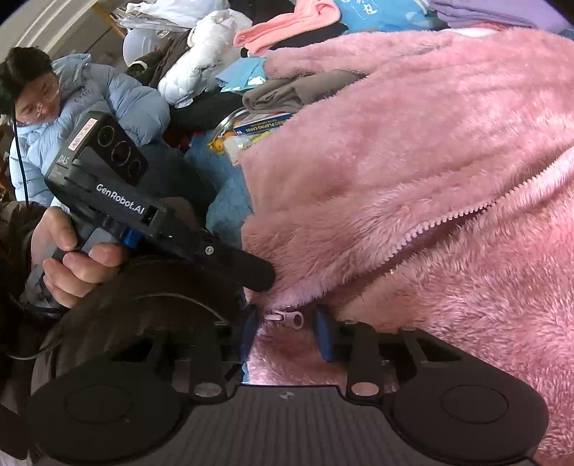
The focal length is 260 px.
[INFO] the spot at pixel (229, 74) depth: 538 millimetres
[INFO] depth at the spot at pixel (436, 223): 116 millimetres
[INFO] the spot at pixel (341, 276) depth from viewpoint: 131 millimetres
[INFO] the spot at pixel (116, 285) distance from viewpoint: 158 millimetres
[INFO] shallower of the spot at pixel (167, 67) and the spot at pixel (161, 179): the spot at pixel (161, 179)
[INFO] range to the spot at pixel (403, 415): 45 millimetres
